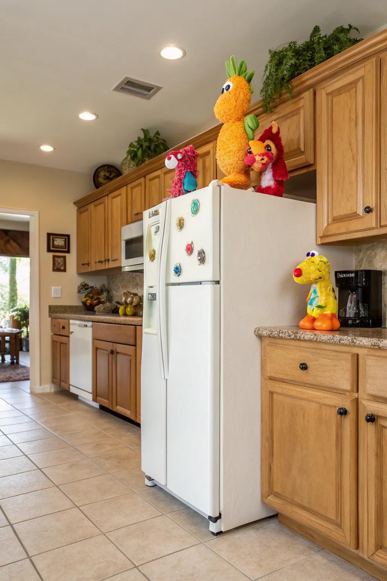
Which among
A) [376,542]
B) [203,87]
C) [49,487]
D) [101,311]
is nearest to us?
[376,542]

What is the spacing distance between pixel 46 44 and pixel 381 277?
7.57ft

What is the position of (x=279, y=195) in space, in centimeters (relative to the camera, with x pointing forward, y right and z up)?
(226, 43, 48)

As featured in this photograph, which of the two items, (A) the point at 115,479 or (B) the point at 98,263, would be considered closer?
(A) the point at 115,479

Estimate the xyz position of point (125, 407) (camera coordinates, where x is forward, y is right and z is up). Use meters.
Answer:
(3.53, -0.53, -0.91)

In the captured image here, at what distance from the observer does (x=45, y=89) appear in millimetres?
3197

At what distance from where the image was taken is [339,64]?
2125 mm

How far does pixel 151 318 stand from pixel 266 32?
5.57 ft

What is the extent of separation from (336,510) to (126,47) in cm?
263

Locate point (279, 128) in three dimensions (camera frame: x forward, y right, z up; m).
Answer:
(2.31, 0.44, 0.83)

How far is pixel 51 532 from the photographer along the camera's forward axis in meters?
1.97

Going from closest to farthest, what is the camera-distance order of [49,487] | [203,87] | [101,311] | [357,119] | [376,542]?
[376,542] < [357,119] < [49,487] < [203,87] < [101,311]

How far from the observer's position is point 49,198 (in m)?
5.03

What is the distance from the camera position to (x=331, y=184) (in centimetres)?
219

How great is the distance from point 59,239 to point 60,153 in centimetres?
99

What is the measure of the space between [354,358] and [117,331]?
2.32 metres

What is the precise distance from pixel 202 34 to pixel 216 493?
7.77ft

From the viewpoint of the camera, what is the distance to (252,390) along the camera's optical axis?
2.07 meters

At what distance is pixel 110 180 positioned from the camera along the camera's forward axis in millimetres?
4930

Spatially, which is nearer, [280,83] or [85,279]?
[280,83]

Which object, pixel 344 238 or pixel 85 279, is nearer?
pixel 344 238

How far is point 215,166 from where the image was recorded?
3092mm

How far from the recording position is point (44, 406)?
432cm
